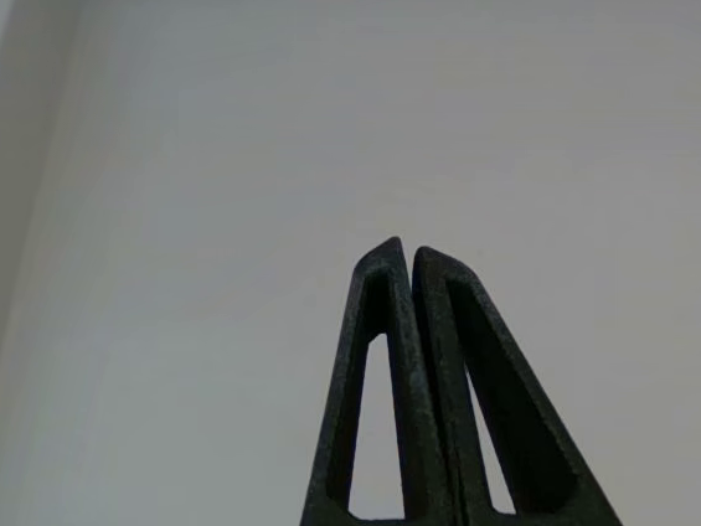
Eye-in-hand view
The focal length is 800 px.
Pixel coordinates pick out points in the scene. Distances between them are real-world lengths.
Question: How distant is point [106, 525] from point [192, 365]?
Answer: Roughly 6.9 centimeters.

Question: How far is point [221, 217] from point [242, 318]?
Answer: Roughly 5.4 centimeters.

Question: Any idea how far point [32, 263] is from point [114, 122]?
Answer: Roughly 8.7 centimeters.

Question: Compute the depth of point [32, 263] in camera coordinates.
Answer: Roughly 34.7 centimeters.

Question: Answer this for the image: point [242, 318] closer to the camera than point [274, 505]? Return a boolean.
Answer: False

